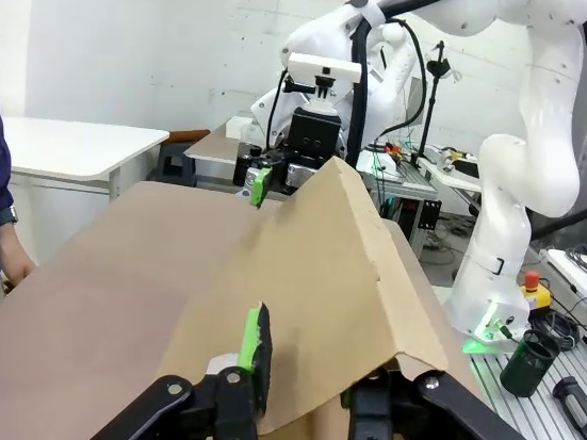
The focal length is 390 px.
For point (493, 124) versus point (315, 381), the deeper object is point (493, 124).
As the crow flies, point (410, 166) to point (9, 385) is 6.7 feet.
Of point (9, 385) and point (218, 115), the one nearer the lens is point (9, 385).
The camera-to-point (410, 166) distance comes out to 6.7 feet.
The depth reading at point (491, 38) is 9.3 feet.
